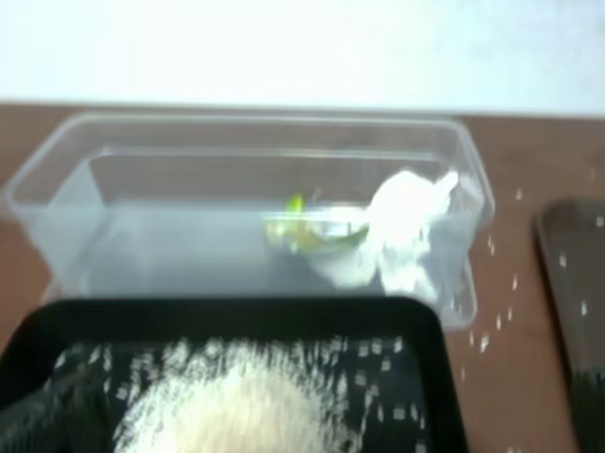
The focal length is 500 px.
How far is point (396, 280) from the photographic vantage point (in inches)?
13.74

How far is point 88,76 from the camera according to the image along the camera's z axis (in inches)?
25.13

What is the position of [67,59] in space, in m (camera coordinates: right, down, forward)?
(-0.285, -0.204, 0.627)

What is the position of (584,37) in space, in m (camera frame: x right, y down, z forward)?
(0.316, -0.212, 0.536)

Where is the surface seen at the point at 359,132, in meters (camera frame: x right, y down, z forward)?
(0.048, -0.078, 0.412)

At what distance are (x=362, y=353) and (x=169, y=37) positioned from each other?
44.0 cm

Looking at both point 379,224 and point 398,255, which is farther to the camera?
point 398,255

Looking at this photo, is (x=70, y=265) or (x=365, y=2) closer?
(x=70, y=265)

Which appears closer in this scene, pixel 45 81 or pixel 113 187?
pixel 113 187

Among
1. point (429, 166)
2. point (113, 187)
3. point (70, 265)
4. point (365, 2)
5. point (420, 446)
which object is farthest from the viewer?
point (365, 2)

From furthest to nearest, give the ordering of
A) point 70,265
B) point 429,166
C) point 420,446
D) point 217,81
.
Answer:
point 217,81 → point 429,166 → point 70,265 → point 420,446

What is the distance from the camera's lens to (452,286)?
1.158ft

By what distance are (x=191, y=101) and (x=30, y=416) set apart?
60.4 cm

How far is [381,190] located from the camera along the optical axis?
16.77 inches

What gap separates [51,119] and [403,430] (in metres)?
0.565

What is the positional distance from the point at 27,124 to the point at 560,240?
61.5 centimetres

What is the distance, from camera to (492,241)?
431 mm

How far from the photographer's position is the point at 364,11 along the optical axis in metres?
0.546

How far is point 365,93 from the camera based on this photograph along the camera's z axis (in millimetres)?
608

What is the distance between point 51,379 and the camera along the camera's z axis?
13.70 inches

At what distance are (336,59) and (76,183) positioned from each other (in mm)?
324

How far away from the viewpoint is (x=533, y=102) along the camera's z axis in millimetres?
592

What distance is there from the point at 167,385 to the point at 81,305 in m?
0.079
